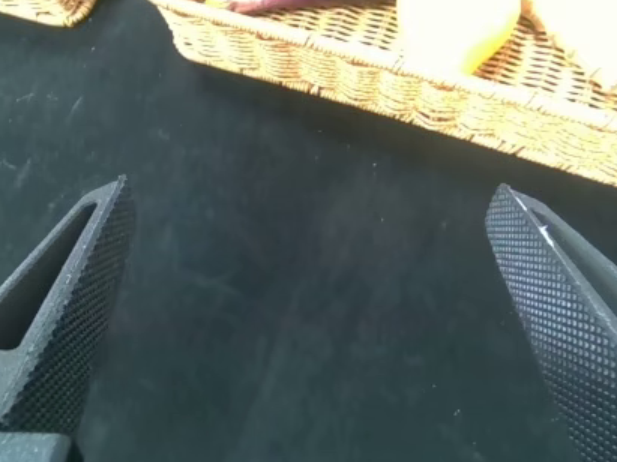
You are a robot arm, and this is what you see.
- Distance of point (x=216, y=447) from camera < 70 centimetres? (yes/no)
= Yes.
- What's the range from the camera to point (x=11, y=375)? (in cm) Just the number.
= 7.2
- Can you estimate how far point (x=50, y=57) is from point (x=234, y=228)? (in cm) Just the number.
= 22.9
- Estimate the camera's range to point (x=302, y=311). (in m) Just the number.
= 0.317
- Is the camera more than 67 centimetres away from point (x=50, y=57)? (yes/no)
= No.
